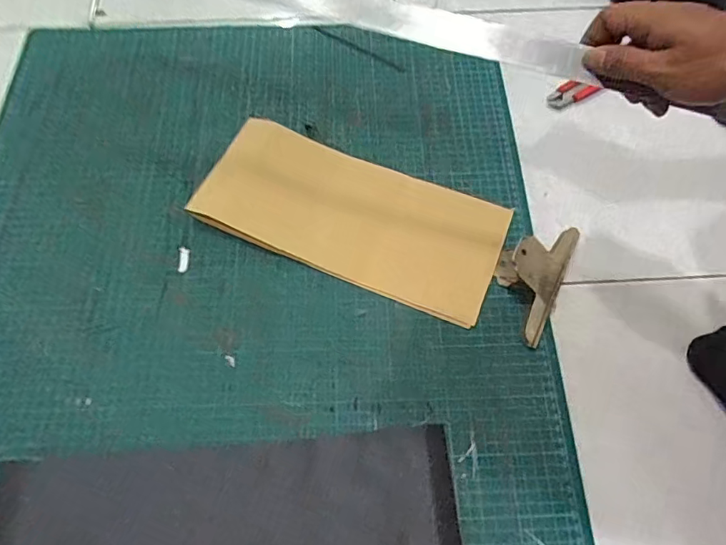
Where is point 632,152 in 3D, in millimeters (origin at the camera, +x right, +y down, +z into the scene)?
(310, -138, 609)

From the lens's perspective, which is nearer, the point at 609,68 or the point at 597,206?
the point at 609,68

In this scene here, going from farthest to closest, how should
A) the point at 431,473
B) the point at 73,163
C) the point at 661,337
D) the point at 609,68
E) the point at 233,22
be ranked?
the point at 233,22 → the point at 73,163 → the point at 661,337 → the point at 431,473 → the point at 609,68

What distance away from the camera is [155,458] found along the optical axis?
0.45 m

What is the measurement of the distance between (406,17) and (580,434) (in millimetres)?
397

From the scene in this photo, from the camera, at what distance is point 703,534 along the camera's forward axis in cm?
44.0

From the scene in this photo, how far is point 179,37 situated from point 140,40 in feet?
0.15

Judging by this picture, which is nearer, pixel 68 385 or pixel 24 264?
pixel 68 385

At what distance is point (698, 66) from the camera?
36.0cm

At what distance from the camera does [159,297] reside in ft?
1.72

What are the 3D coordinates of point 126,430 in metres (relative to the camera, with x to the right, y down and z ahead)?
(-0.209, 0.139, 0.465)

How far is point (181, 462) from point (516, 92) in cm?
53.4

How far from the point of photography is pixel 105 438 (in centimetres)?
46.2

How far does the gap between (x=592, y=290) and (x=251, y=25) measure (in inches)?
20.54

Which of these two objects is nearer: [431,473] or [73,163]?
[431,473]

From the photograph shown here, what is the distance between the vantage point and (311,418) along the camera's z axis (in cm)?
47.5

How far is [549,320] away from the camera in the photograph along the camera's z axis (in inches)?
20.25

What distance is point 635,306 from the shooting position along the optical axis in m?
0.53

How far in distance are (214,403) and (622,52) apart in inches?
17.24

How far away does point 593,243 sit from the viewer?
1.796 feet

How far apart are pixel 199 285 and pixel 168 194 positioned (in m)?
0.11

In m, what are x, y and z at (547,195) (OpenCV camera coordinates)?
(0.206, -0.086, 0.589)

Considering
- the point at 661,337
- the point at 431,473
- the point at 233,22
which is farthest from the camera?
the point at 233,22
